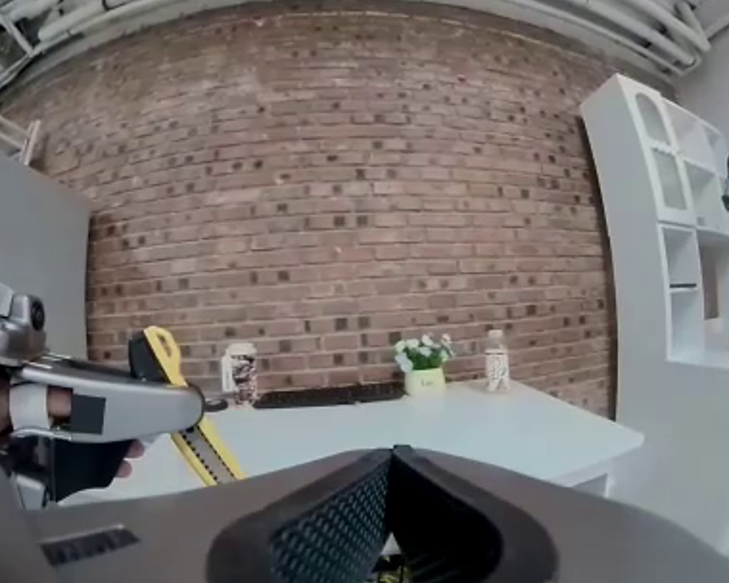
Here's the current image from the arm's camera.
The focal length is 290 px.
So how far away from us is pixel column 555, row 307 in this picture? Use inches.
roughly 38.5 in
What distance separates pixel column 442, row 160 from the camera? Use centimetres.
roughly 100.3 cm
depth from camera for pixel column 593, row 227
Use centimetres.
roughly 101.2 cm
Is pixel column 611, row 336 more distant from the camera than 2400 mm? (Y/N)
N
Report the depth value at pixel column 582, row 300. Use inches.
roughly 38.8 in
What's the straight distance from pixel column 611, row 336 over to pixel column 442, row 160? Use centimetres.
roughly 102.1 cm
